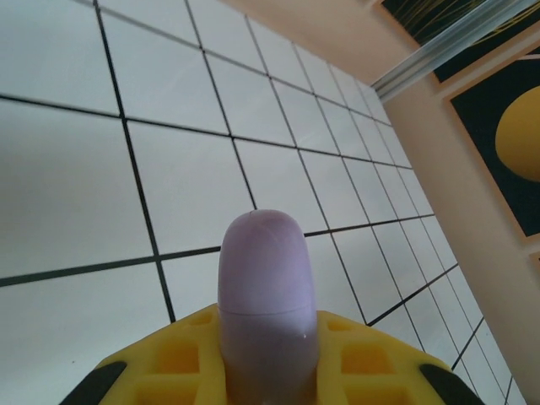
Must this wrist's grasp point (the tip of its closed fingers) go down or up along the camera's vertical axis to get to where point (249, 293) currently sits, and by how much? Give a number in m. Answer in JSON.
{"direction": "up", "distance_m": 0.018}

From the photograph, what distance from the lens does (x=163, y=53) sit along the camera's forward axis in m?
0.284

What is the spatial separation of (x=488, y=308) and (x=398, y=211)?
33.2 cm

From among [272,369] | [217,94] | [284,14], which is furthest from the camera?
[284,14]

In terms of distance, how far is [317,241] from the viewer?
1.074 feet

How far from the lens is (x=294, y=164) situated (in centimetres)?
35.8

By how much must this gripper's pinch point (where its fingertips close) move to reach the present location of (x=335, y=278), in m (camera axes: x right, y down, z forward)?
(0.063, 0.037, 0.229)

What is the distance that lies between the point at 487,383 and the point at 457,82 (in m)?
0.557

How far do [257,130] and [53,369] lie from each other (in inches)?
10.07

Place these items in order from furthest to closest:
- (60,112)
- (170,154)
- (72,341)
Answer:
1. (170,154)
2. (60,112)
3. (72,341)

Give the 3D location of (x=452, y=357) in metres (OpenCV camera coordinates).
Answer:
(0.242, 0.201, 0.433)

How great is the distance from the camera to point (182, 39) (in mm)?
312

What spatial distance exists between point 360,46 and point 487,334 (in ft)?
1.835

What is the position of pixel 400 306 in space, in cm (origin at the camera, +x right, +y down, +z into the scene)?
(15.5, 12.0, 39.0)

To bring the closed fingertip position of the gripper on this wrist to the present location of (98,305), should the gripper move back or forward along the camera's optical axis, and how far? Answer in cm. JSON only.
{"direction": "forward", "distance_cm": 7.4}

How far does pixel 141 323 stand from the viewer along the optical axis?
178 mm

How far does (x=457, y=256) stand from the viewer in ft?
2.252

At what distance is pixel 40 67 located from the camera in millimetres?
200

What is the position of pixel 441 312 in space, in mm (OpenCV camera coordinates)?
(246, 153, 469)

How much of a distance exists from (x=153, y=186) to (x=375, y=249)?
28.9 centimetres

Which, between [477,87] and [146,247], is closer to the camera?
[146,247]

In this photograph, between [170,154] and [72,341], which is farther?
[170,154]

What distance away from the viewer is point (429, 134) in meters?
0.720

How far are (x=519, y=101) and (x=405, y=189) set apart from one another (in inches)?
11.24

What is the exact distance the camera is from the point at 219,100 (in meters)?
0.312

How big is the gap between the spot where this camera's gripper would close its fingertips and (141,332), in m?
0.113
